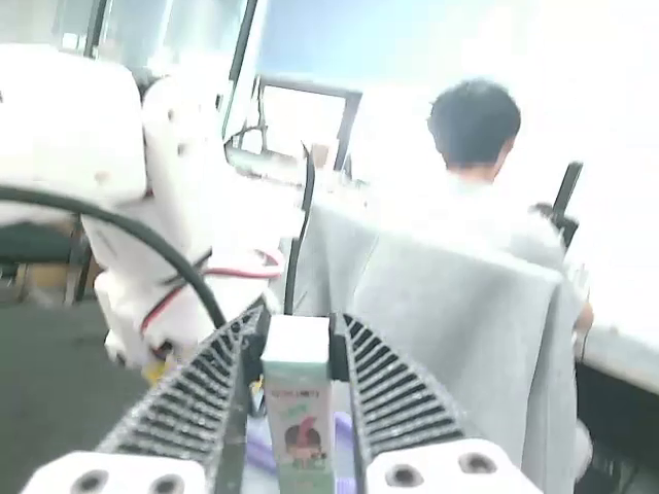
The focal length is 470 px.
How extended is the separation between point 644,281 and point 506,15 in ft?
3.94

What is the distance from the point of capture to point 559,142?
1.81 meters

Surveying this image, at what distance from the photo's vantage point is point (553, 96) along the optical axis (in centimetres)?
184.2

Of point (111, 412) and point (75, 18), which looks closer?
point (111, 412)

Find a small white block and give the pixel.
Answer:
(297, 413)

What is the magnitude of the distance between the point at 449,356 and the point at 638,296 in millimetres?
1396

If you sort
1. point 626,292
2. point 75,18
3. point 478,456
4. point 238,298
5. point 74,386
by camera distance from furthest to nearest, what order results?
point 75,18 > point 626,292 > point 74,386 > point 238,298 > point 478,456

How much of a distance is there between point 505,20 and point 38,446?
218.3 centimetres

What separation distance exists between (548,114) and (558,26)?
36.2 centimetres

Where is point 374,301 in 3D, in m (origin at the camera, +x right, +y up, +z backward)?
(0.066, -0.076, -0.597)

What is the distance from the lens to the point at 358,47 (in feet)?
7.52

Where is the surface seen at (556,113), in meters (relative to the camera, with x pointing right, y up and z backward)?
(0.911, 0.500, -1.828)

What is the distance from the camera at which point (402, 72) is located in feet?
7.16

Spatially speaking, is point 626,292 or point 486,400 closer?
point 486,400

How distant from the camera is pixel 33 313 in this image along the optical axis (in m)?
0.59

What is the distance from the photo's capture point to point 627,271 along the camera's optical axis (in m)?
1.62

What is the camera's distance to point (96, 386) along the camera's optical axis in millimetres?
482

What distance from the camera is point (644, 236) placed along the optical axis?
1608mm
